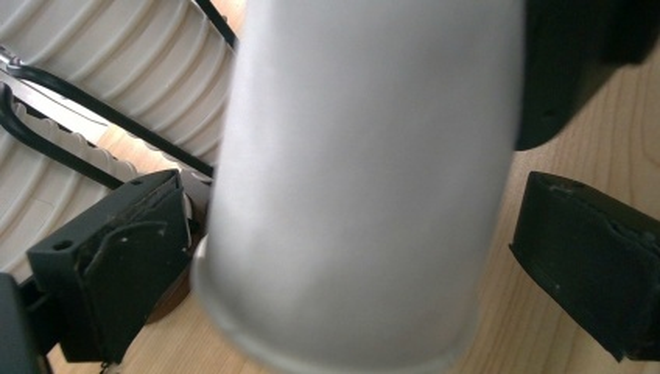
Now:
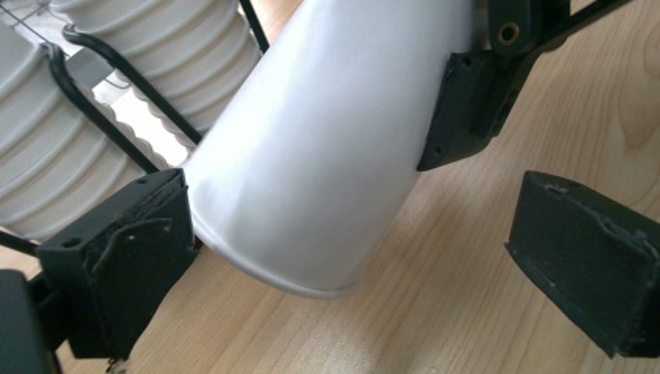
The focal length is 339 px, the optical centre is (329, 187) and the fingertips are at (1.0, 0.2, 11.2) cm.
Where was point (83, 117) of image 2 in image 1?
[45, 157]
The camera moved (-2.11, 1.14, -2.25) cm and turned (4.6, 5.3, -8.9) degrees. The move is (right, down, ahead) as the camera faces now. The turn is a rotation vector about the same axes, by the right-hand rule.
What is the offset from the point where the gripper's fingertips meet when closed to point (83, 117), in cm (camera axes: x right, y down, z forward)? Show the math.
Match in image 1: (45, 157)
Lens distortion: small
With the camera's turn undone = (45, 157) rotated by (-4.6, -5.3, 8.9) degrees = (-3, 133)
Parallax in x = -3 - 83 = -86 px
Pixels from centre = -3 - 329 = -332 px
Depth = (focal length × move right - pixels from centre × move ahead) / parallax = (339 × (-2.11) - (-332) × (-2.25)) / (-86) = (-715.29 - 747) / (-86) = -1462.29 / (-86) = 17.0 cm
Right of the camera ≈ -12.5 cm
Down from the camera ≈ -3.5 cm
Offset = (right, down, depth) - fingertips = (-12.5, -3.5, 17.0) - (1.0, 0.2, 11.2) = (-13.5, -3.7, 5.8) cm
Is that point where the fingertips would close? no
